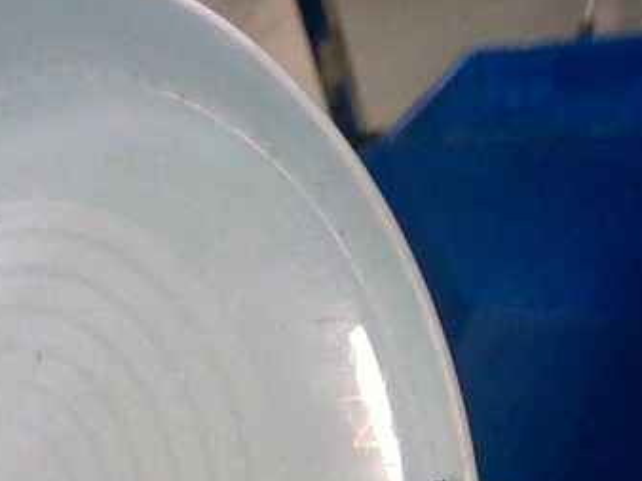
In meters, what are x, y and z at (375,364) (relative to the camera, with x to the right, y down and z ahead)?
(0.007, 0.017, 0.101)

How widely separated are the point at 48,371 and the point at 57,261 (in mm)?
19

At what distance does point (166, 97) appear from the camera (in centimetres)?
12.5

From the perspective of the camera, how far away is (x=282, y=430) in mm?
107

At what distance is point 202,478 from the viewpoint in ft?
0.387

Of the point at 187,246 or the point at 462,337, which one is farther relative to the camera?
the point at 462,337

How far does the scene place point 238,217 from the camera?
118 millimetres

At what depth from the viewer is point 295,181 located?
0.350 feet

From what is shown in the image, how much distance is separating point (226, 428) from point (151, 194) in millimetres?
40

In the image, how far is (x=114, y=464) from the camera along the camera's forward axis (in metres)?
0.124

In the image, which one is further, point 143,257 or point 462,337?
point 462,337

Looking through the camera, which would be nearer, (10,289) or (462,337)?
(10,289)

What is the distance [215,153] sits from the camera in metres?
0.121

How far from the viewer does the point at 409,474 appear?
0.097m

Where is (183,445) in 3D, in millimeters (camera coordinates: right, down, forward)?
(-22, 33, 120)

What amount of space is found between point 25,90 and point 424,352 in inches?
3.47

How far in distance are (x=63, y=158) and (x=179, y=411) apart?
0.049 m

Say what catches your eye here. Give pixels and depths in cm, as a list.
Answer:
- tray (59, 396): 13.1 cm
